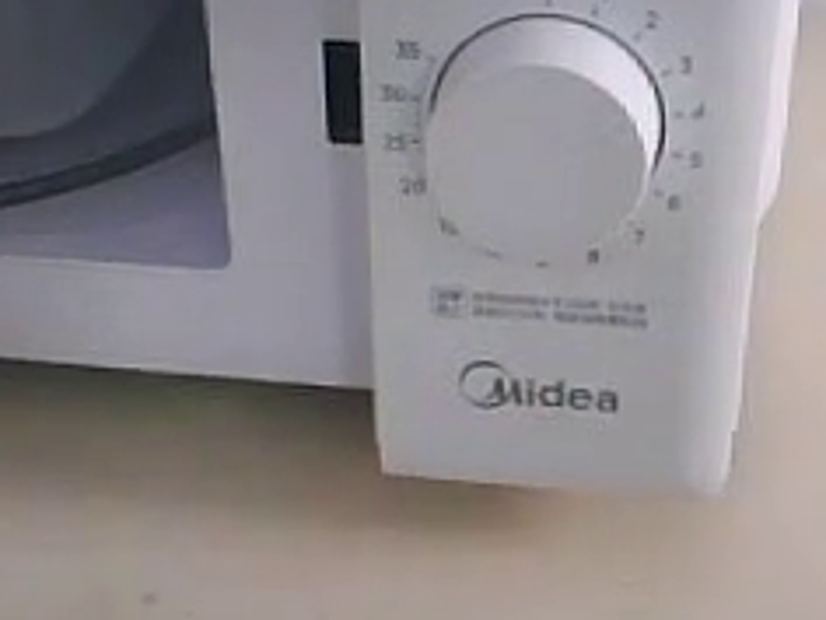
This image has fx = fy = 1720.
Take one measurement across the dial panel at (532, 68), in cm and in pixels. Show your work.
Real span ≈ 7.9 cm
Edge pixels: (365, 68), (785, 68)
Span in pixels = 785 - 365 = 420 px
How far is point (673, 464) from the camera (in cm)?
37.1
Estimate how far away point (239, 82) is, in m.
0.375
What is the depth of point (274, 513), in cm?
40.9
